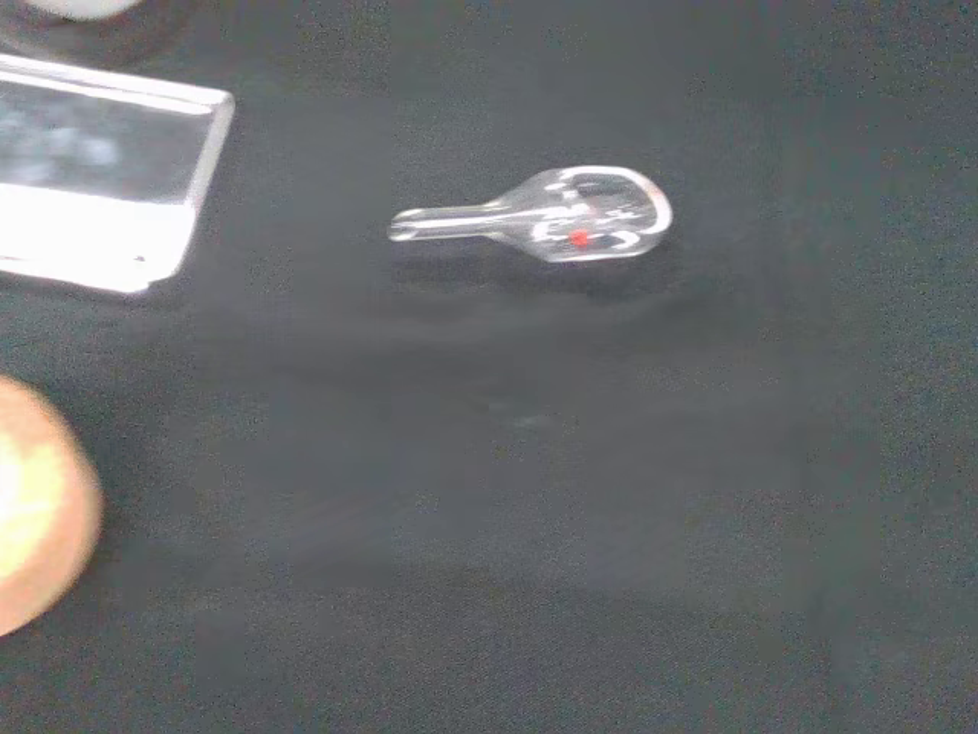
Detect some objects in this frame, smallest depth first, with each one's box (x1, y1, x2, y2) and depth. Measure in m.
1. round wooden object: [0, 378, 101, 636]; 0.265 m
2. clear glass flask: [388, 167, 672, 263]; 0.363 m
3. black round object: [0, 0, 199, 67]; 0.403 m

